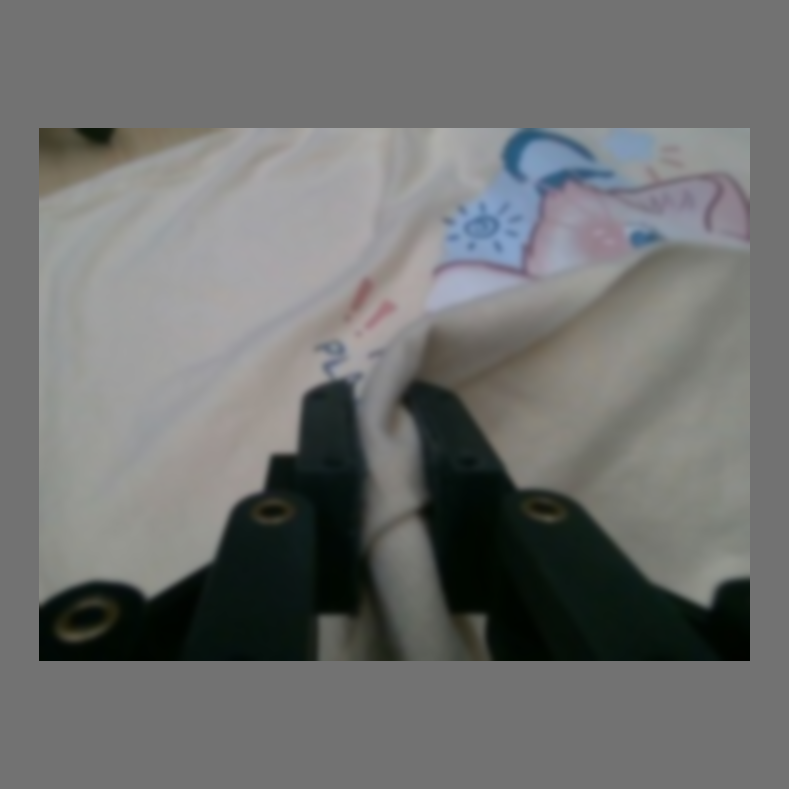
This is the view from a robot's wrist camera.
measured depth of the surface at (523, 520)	7 cm
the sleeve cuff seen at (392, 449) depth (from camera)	10 cm
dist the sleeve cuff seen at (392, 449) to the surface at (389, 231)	15 cm
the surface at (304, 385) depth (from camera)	19 cm
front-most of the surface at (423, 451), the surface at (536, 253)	the surface at (423, 451)
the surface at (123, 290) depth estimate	21 cm
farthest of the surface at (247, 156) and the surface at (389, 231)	the surface at (247, 156)
